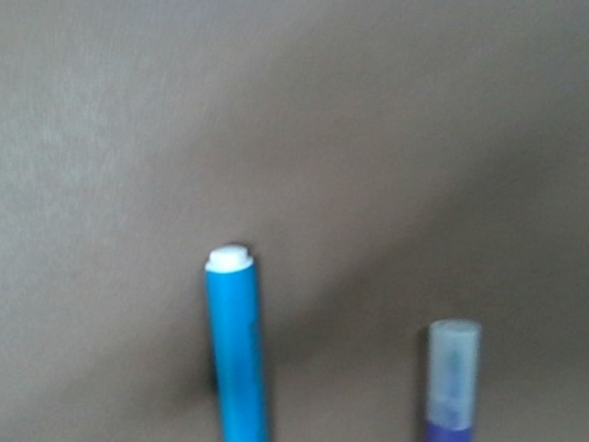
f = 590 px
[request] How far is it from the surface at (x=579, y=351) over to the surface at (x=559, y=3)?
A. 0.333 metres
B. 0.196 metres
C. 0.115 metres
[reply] C
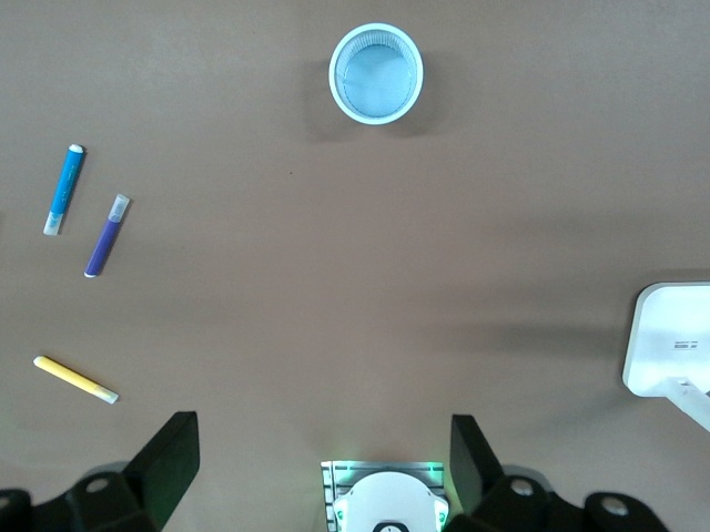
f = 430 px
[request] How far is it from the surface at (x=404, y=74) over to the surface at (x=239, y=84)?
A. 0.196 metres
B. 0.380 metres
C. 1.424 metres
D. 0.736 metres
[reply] A
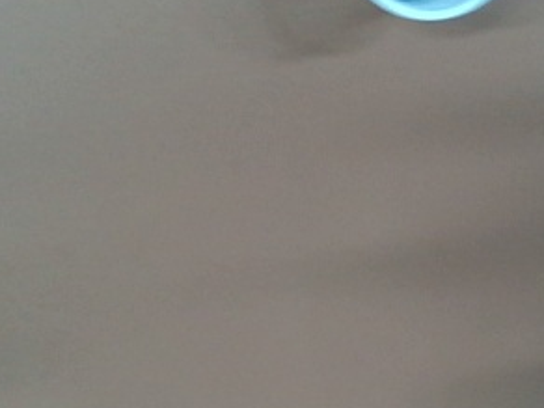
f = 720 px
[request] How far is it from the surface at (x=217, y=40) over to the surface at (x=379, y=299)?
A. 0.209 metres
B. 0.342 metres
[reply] A
